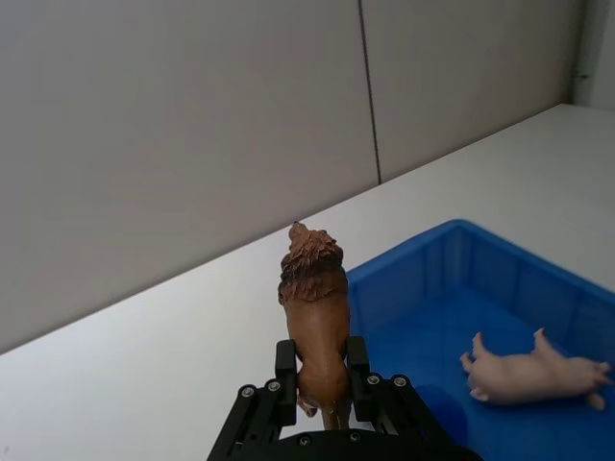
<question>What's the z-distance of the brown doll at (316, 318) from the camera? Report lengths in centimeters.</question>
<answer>17.5</answer>
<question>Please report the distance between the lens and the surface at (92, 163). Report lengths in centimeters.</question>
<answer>39.2</answer>
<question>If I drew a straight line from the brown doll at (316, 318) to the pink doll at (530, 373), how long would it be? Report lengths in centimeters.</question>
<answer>17.4</answer>
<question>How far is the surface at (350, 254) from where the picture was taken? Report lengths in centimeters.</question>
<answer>45.0</answer>
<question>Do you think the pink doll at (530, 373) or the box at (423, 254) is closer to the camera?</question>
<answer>pink doll</answer>
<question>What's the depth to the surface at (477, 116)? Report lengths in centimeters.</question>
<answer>63.0</answer>
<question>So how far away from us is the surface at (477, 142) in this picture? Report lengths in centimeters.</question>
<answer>64.2</answer>
